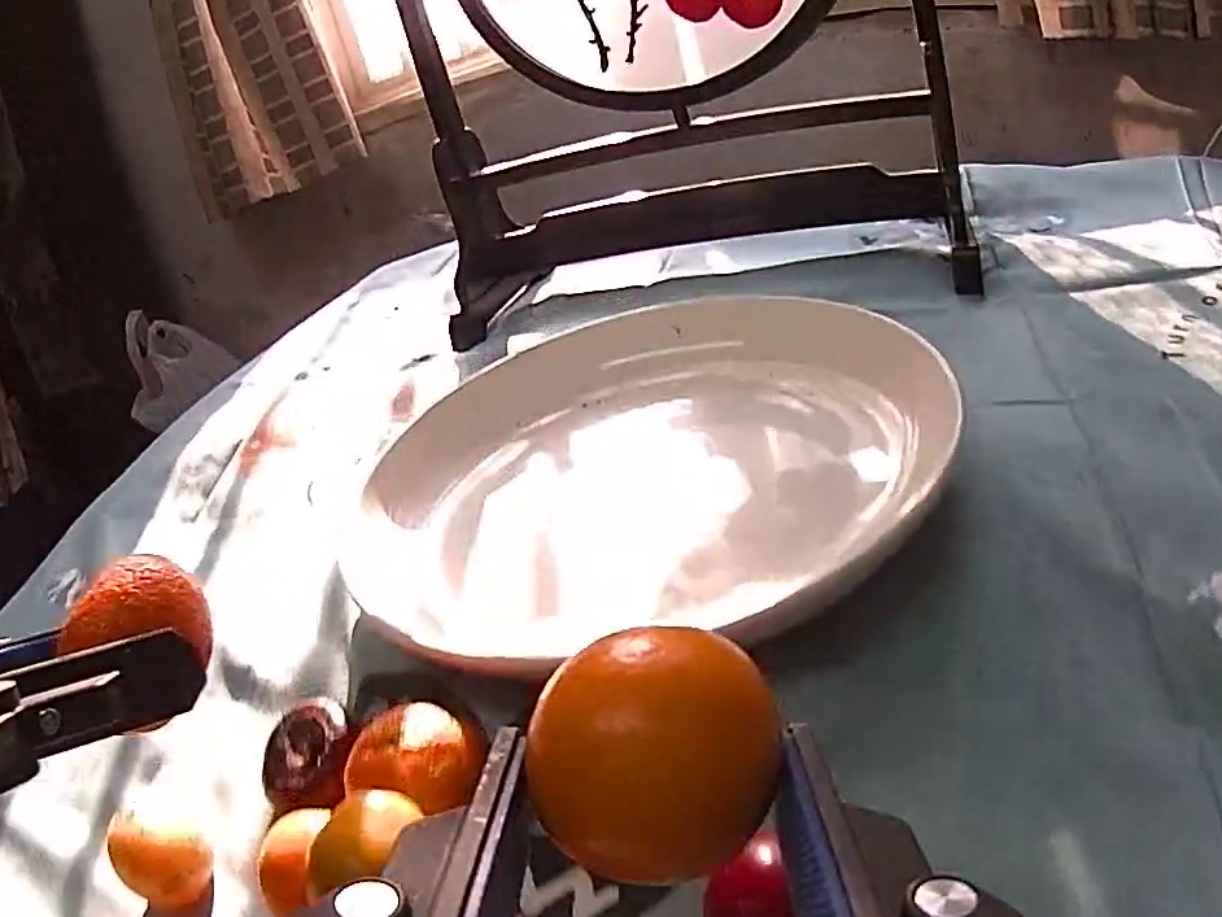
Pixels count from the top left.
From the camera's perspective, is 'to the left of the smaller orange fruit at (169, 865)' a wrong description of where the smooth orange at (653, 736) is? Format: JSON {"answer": "yes"}
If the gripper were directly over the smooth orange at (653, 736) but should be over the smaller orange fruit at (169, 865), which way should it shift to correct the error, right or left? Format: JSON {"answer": "left"}
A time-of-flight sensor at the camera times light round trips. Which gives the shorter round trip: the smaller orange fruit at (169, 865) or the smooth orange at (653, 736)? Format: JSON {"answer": "the smooth orange"}
